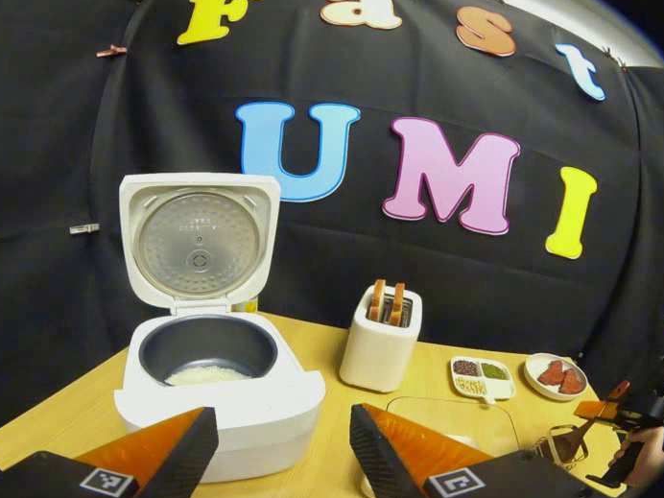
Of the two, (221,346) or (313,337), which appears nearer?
(221,346)

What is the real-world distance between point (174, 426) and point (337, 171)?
0.725 meters

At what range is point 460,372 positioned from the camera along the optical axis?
593 millimetres

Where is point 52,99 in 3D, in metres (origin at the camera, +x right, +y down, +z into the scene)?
(-0.778, -0.544, 0.504)

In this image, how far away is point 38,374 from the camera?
20.71 inches

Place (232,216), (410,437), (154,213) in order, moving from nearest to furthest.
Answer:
1. (410,437)
2. (154,213)
3. (232,216)

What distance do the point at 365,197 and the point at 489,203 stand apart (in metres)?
0.330

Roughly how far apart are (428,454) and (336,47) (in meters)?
0.928

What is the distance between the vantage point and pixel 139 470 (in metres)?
0.063

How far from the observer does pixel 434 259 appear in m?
0.761

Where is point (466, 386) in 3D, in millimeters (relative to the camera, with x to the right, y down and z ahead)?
(299, 315, 544)

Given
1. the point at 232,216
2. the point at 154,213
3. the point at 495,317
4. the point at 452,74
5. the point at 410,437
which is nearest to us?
the point at 410,437

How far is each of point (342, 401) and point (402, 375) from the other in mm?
126

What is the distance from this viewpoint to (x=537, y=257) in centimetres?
71.7

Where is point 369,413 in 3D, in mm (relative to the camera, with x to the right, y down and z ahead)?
(22, 91, 131)

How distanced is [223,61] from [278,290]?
0.787 meters

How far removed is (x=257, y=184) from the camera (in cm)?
41.9

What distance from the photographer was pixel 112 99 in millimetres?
694

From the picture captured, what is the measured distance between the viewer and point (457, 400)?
50.9cm

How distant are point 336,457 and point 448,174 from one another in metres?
0.720

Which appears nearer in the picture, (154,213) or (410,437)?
(410,437)

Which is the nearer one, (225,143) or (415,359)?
(415,359)

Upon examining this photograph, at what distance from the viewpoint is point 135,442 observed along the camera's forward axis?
81mm
